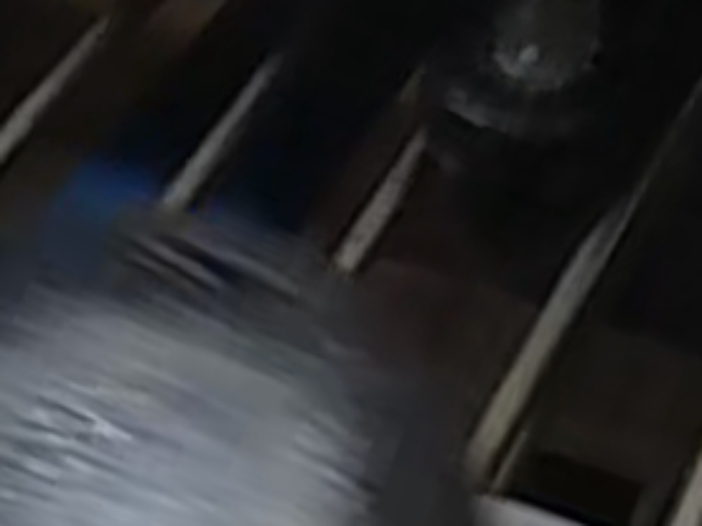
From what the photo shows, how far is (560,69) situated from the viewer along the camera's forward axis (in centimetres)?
56.6

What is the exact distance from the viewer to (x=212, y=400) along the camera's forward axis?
0.726ft

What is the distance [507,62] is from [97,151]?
0.309 metres

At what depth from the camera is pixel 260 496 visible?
0.208m

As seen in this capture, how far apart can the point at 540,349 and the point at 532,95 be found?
0.076m

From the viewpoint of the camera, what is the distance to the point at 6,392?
0.211 metres

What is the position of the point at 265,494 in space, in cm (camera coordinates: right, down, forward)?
(-0.9, 2.5, 20.8)

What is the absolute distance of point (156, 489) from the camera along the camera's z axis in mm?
203

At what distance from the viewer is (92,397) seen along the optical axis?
215mm

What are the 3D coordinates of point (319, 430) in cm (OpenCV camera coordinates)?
(-0.3, 1.9, 22.2)

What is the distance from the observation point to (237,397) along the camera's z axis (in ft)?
0.733

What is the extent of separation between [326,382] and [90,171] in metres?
0.613

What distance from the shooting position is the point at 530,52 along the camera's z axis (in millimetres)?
572

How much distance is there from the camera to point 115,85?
33.35 inches

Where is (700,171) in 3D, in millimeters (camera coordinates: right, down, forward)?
(170, -44, 907)
